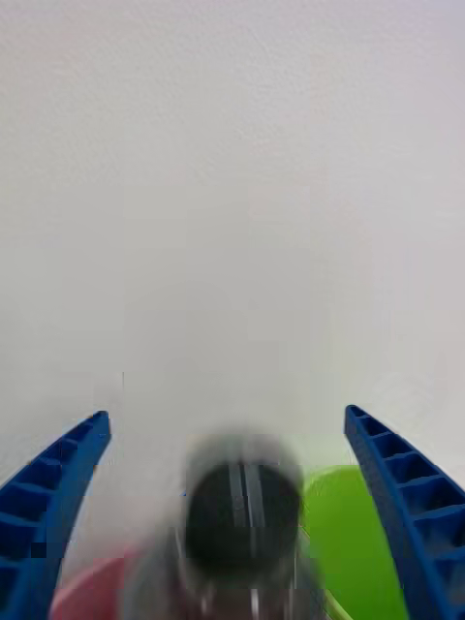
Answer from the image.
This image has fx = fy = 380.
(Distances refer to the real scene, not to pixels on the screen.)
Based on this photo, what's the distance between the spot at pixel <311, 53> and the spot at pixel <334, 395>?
9.4 inches.
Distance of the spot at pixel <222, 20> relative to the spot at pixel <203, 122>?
2.1 inches.
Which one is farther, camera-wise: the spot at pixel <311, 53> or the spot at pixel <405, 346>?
The spot at pixel <405, 346>.
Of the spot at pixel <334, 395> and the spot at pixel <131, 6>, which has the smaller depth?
The spot at pixel <131, 6>.
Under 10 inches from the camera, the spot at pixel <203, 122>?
Yes.
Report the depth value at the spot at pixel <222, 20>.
8.0 inches.
